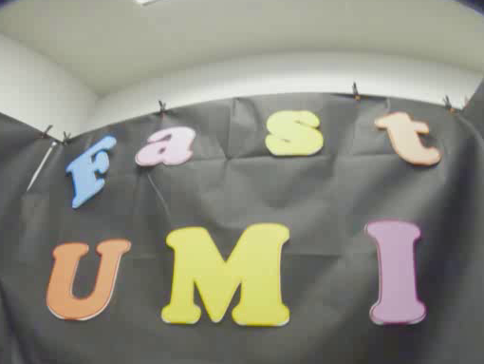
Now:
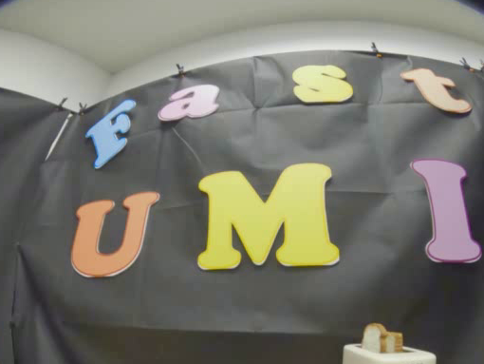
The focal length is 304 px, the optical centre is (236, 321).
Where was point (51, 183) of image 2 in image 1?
[31, 217]
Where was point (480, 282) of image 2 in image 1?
[425, 338]
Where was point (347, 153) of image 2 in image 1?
[308, 212]
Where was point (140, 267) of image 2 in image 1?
[110, 314]
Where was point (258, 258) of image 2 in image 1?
[215, 316]
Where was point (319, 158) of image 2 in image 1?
[280, 217]
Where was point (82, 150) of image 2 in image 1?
[62, 185]
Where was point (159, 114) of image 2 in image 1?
[136, 157]
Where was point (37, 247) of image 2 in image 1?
[15, 282]
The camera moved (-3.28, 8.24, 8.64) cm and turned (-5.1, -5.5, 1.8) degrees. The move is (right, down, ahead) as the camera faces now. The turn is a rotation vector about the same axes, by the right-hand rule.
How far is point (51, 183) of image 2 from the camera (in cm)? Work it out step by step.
Same point in image 1: (31, 217)
Lens distortion: too large to triangulate
Estimated depth ≈ 99.7 cm
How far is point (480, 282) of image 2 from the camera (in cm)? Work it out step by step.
Same point in image 1: (425, 338)
Lens distortion: too large to triangulate
Estimated depth ≈ 53.5 cm
